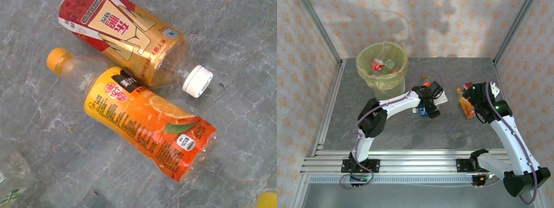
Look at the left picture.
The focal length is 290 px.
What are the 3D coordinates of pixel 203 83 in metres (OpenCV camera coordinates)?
(0.062, -0.020, 0.288)

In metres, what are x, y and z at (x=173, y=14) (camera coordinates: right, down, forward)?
(0.042, -0.110, 0.357)

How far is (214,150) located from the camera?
1.028ft

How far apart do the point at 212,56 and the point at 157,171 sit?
0.143m

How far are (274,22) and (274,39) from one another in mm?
20

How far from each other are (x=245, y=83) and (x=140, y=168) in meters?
0.147

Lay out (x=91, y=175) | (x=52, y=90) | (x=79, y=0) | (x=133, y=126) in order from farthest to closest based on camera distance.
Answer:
(x=52, y=90) → (x=91, y=175) → (x=79, y=0) → (x=133, y=126)

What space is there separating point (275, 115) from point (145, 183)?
15.2 centimetres

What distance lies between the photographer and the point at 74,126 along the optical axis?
0.355m

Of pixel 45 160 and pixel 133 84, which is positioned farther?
pixel 45 160

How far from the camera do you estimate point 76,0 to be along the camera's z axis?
31.4 cm

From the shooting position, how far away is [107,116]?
290mm

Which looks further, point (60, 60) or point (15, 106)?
point (15, 106)

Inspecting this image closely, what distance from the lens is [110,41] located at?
298 millimetres

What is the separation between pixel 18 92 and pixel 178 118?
0.762ft

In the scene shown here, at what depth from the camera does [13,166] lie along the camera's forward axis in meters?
0.320

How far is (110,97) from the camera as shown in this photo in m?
0.286

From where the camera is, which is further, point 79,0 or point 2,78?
point 2,78

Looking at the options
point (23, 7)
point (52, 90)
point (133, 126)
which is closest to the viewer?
point (133, 126)

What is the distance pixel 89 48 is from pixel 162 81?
0.400ft

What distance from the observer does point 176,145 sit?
26.0cm

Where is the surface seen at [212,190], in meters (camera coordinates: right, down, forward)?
(0.075, 0.088, 0.306)

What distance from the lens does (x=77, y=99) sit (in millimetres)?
304
